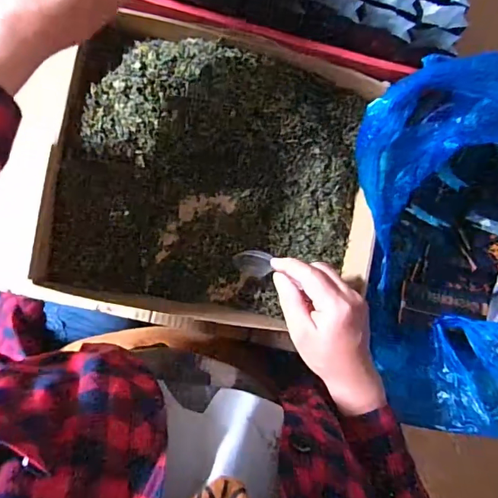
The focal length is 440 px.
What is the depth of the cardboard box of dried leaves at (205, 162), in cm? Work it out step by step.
Edges: (50, 149), (353, 221)
Physical span ≈ 33.0 cm
Span in pixels = √((353 - 50)² + (221 - 149)²) = 311 px
Distance from the camera = focal length × physical span / span in pixels = 440 × 33.0 / 311 = 46.7 cm
